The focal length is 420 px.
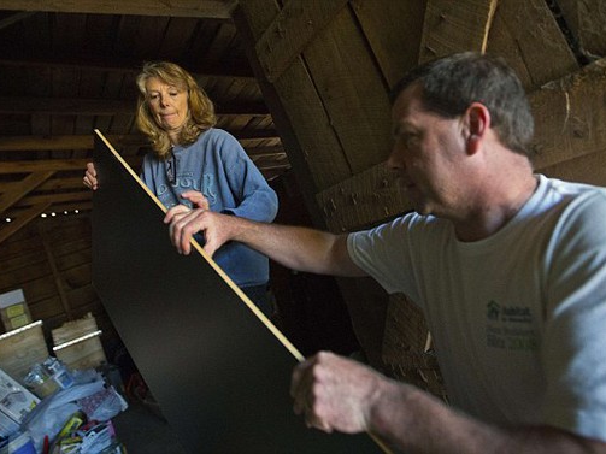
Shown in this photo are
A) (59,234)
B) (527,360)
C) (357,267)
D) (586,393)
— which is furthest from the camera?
(59,234)

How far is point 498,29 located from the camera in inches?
45.6

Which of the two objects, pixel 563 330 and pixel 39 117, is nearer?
pixel 563 330

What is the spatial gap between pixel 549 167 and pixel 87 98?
12.5 feet

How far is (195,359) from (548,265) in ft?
2.99

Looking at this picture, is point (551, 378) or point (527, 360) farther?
point (527, 360)

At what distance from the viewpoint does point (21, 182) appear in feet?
16.6

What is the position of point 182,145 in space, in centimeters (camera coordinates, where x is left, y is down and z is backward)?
(50, -34, -172)

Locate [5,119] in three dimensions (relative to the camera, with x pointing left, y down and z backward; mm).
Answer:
(2858, -1029, -3941)

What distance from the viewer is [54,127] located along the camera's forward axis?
14.1ft

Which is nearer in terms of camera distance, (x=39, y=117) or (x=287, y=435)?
(x=287, y=435)

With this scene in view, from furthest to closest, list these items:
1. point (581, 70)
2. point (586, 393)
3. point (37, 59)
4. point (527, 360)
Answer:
point (37, 59), point (581, 70), point (527, 360), point (586, 393)

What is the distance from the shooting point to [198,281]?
112cm

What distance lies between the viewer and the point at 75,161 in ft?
16.2

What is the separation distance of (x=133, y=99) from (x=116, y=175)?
2.99m

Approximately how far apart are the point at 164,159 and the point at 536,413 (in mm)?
1524

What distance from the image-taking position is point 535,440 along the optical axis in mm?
612

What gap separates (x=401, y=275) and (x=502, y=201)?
0.42 meters

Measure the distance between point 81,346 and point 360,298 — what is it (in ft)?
15.6

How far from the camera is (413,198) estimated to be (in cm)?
101

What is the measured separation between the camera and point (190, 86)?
1759 millimetres

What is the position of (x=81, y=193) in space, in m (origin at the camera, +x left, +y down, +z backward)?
(3.59, -0.55, -6.69)

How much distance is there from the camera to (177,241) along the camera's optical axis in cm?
118
